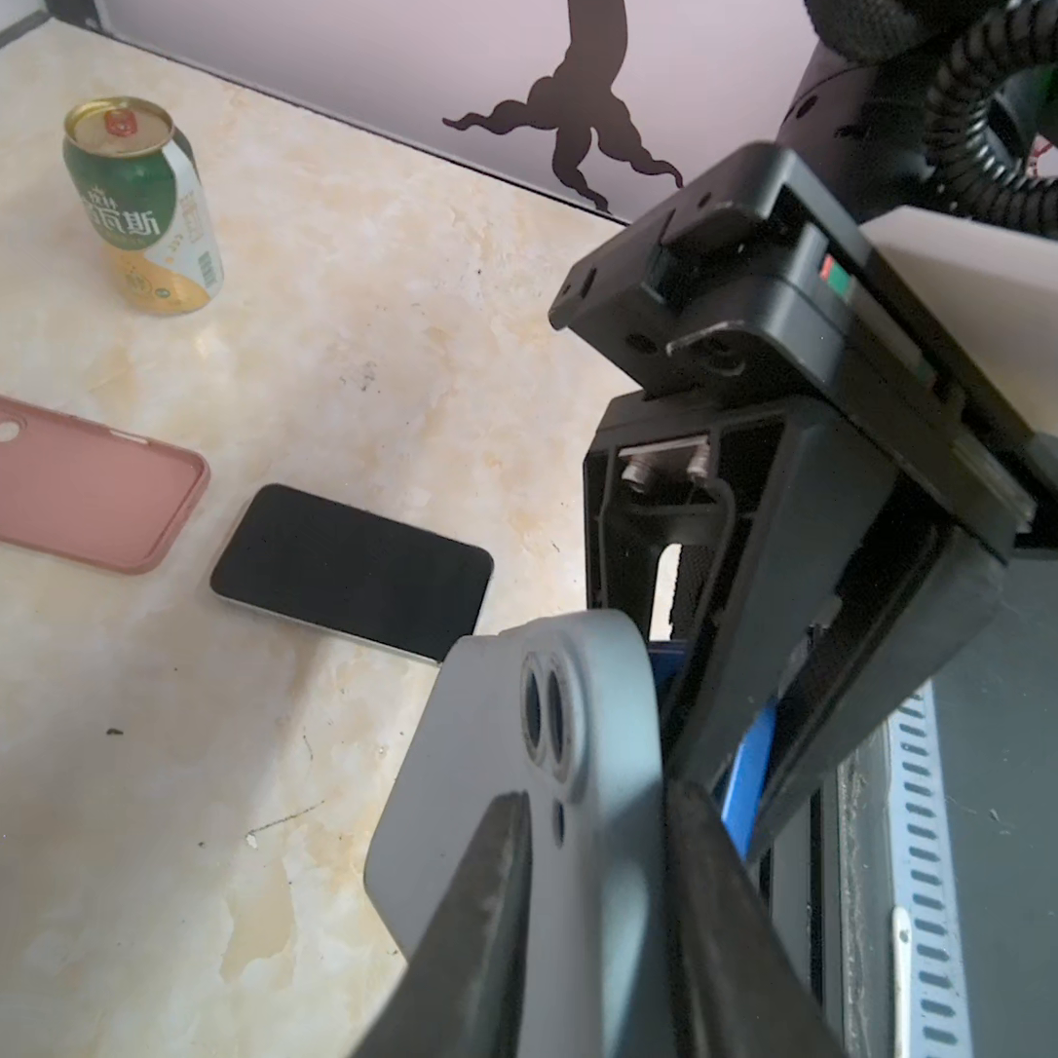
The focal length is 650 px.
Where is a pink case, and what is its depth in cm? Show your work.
Pixel: (79, 490)
Edges: (19, 545), (56, 413)
Apparent size = √((56 − 19)² + (545 − 413)²) = 137 px
True size ≈ 7.9 cm
Depth = focal length × true size ÷ apparent size = 650 × 7.9 ÷ 137 = 37.5 cm
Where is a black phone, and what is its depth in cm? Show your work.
Pixel: (320, 563)
Edges: (233, 535), (478, 612)
Apparent size = √((478 − 233)² + (612 − 535)²) = 257 px
True size ≈ 14.6 cm
Depth = focal length × true size ÷ apparent size = 650 × 14.6 ÷ 257 = 36.9 cm
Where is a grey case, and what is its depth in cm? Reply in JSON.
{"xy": [540, 717], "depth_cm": 11.1}
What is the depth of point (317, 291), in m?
0.500
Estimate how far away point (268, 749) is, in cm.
32.9
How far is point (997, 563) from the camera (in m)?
0.115
